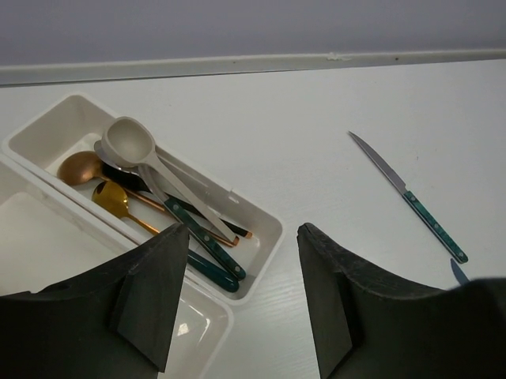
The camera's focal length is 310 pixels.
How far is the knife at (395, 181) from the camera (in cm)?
41.3
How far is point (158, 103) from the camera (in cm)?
41.4
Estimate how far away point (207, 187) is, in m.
0.323
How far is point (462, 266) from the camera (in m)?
0.398
